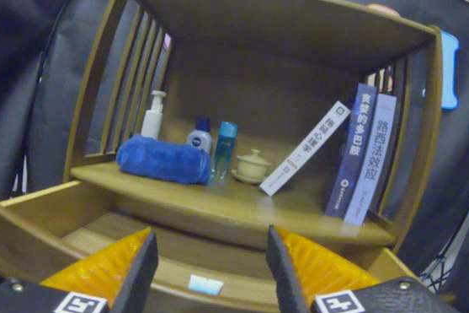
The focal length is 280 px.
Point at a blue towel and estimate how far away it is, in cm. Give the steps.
Location: (148, 158)
Edge pixels: (118, 150), (210, 170)
Size in pixels = √((210 − 118)² + (170 − 150)²) = 94 px
Physical size ≈ 17.2 cm
Distance = focal length × physical size / size in pixels = 280 × 17.2 / 94 = 51.2 cm
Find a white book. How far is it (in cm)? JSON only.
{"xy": [365, 189], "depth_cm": 39.7}
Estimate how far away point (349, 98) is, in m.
0.669
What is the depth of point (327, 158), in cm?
65.1
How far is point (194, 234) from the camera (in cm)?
49.2
